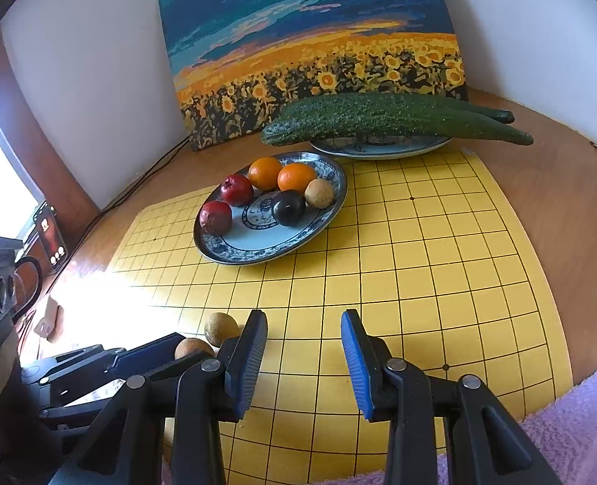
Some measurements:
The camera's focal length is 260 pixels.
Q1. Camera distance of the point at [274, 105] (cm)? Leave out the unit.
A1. 37.1

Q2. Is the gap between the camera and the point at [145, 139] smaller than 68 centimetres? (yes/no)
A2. Yes

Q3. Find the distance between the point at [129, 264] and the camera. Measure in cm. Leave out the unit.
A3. 26.7

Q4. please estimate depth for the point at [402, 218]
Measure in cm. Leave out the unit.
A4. 18.5

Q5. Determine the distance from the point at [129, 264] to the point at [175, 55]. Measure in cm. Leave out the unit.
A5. 39.3

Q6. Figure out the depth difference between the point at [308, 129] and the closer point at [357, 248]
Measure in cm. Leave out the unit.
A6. 6.4

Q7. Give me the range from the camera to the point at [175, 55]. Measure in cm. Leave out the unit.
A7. 34.6

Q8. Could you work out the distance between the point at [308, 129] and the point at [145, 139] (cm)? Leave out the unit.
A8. 43.6

